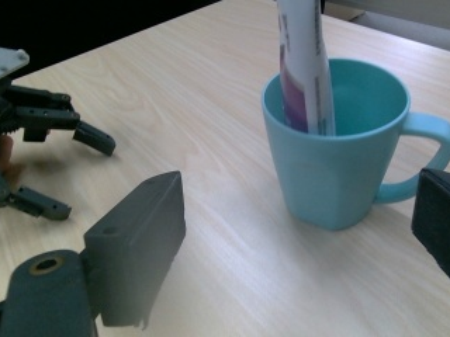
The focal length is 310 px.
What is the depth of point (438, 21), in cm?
137.4
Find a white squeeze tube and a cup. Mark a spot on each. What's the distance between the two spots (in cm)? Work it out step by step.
White squeeze tube: pixel (304, 73), depth: about 14.0 cm
Cup: pixel (331, 167), depth: about 17.6 cm
Gap across the image: about 4.7 cm
Depth gap = 17.6 - 14.0 = 3.6 cm
Distance = sqrt(gap across the image^2 + depth gap^2) = sqrt(4.7^2 + 3.6^2) = 5.9 cm
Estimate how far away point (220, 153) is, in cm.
30.9
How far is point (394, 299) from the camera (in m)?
0.196
